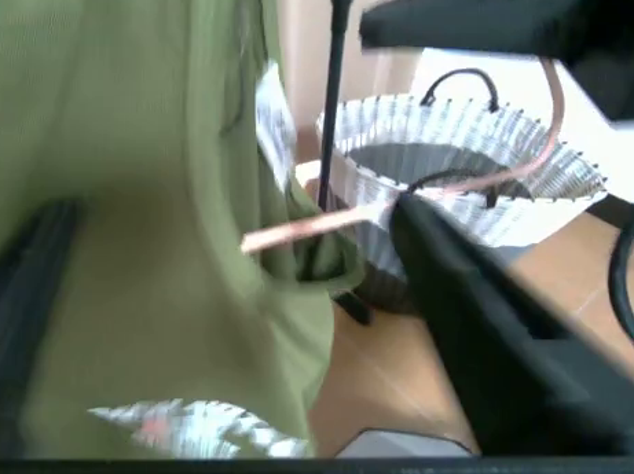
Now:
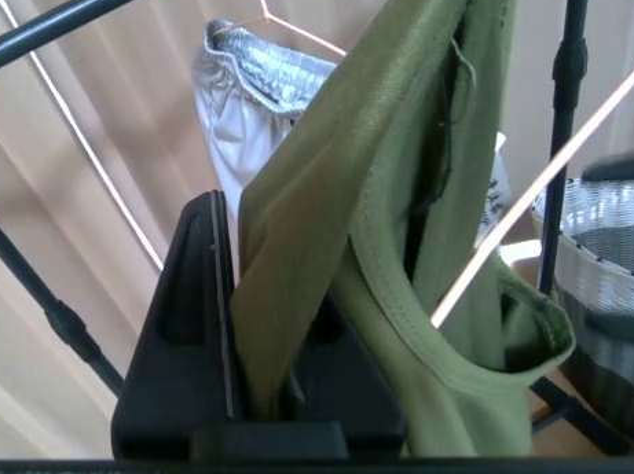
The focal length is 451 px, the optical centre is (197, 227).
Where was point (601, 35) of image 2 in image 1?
out of view
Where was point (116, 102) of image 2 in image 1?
out of view
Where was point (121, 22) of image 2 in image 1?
out of view
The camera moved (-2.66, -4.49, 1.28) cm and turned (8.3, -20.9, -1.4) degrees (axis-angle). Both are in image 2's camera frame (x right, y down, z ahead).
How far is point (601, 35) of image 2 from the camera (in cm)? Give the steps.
Match in image 1: out of view, so can't triangulate
Estimated depth ≈ 86.7 cm
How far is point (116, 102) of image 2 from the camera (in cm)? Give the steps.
Match in image 1: out of view, so can't triangulate
Estimated depth ≈ 64.8 cm
